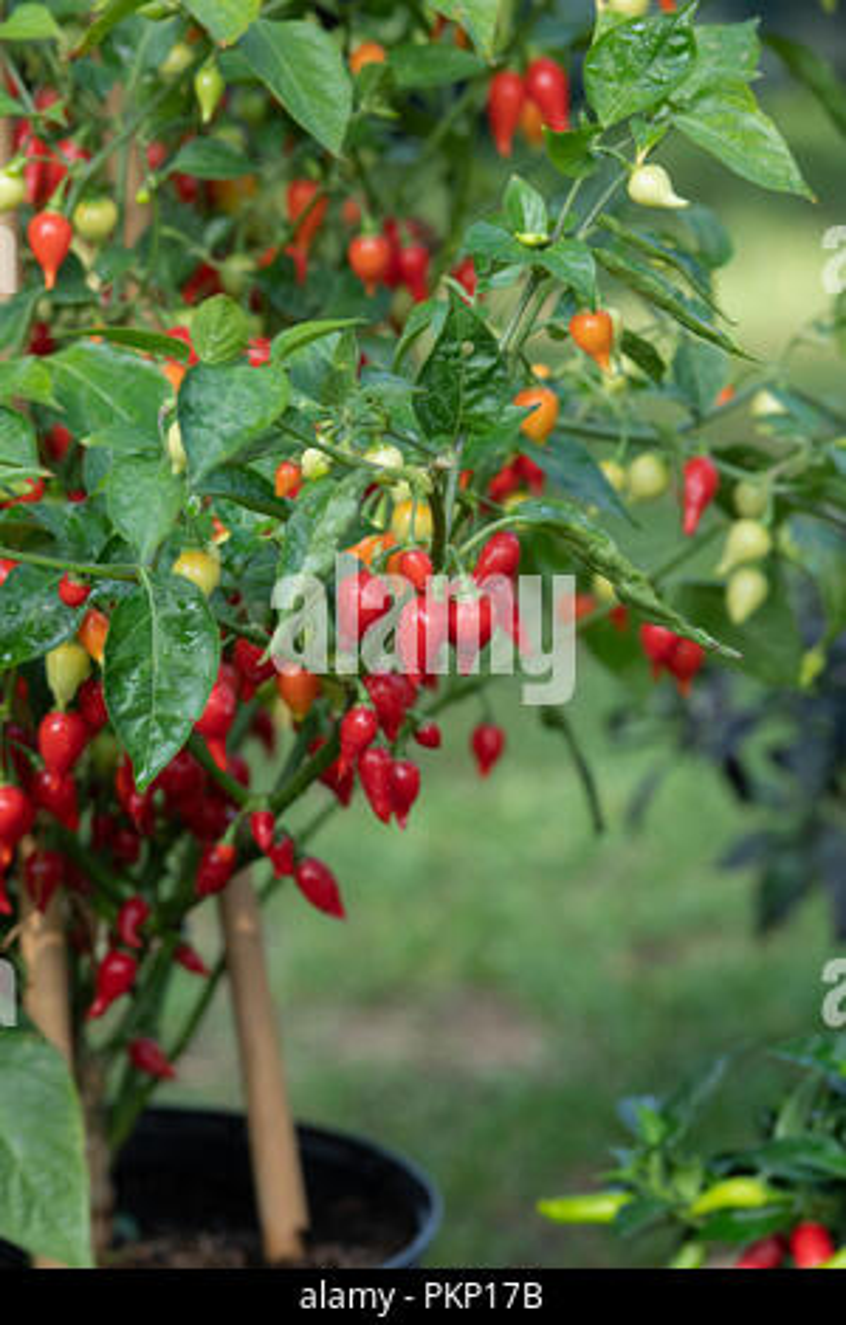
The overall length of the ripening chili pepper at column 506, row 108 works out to 3 cm.
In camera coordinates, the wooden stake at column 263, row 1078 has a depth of 112 cm.
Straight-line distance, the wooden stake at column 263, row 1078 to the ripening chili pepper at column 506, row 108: 39 cm.
